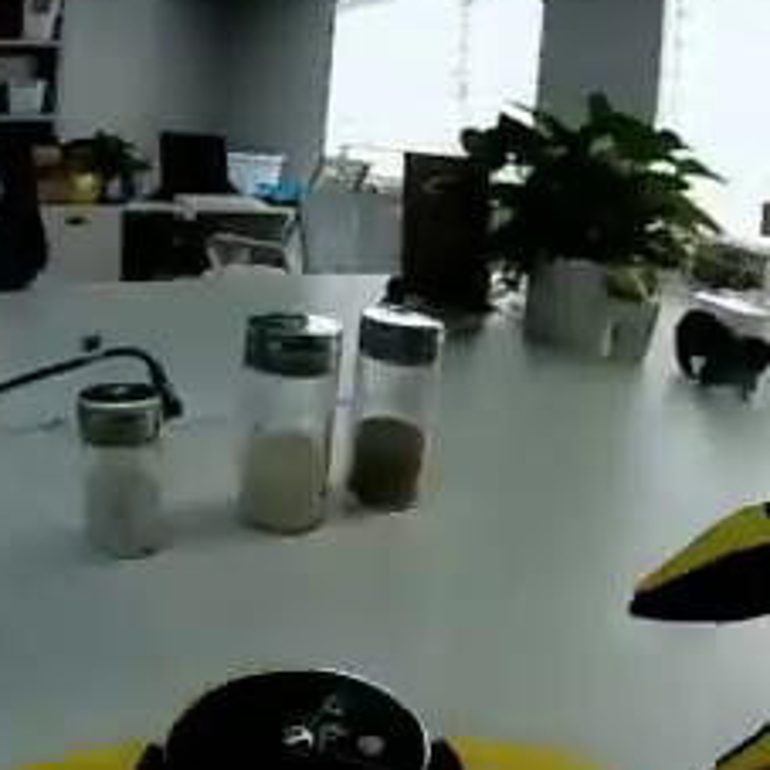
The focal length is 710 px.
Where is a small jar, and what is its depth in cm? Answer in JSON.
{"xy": [120, 412], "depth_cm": 35.5}
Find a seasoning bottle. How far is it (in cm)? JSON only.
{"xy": [293, 351], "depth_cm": 38.9}
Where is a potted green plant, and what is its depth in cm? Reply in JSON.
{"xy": [595, 198], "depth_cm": 87.5}
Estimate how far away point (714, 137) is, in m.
2.181
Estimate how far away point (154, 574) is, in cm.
37.2
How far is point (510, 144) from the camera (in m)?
0.944
